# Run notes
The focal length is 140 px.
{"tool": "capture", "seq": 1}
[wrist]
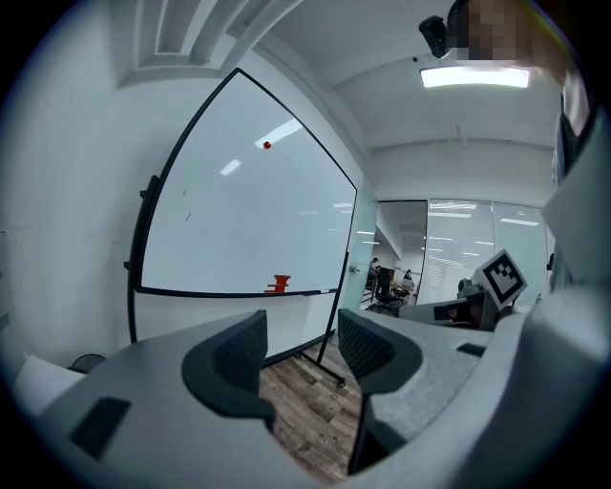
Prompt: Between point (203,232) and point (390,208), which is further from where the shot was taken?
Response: point (390,208)

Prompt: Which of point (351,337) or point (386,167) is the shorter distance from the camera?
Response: point (351,337)

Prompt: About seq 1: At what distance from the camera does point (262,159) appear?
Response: 52.1 cm

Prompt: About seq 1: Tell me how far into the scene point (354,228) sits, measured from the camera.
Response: 181.7 cm

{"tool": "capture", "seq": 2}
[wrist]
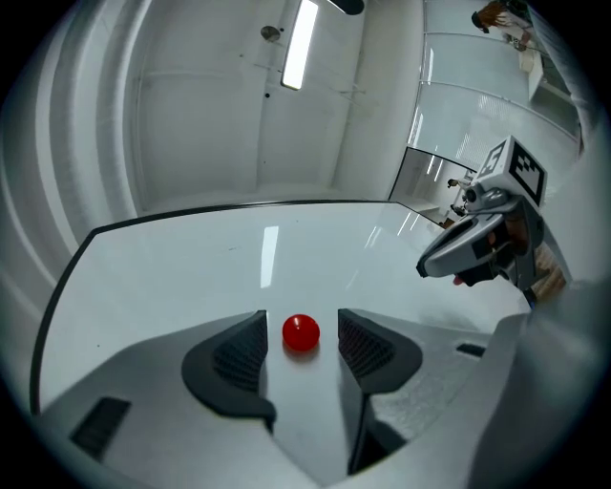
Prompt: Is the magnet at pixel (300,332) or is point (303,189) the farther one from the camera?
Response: point (303,189)

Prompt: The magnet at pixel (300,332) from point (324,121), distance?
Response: 277.8 cm

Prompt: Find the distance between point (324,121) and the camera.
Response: 194.8 cm

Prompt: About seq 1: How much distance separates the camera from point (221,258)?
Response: 45.2 cm

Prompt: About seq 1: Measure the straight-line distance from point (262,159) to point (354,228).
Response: 154.2 cm

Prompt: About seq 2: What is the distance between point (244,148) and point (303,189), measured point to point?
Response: 111.2 cm

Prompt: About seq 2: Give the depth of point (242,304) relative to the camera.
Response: 12.0 cm

